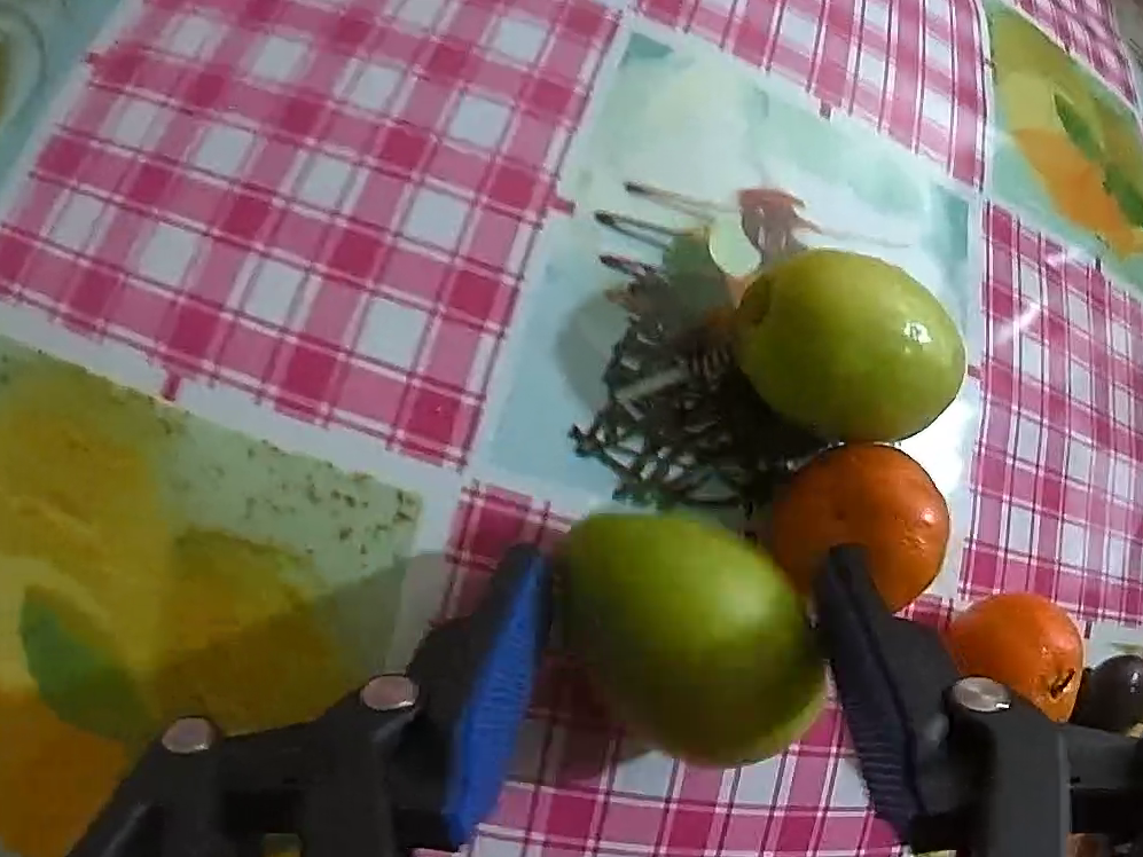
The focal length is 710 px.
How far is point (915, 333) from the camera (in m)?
0.132
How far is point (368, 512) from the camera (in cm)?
12.1
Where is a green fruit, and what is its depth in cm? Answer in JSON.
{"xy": [844, 345], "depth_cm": 12.8}
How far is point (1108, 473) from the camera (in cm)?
20.0
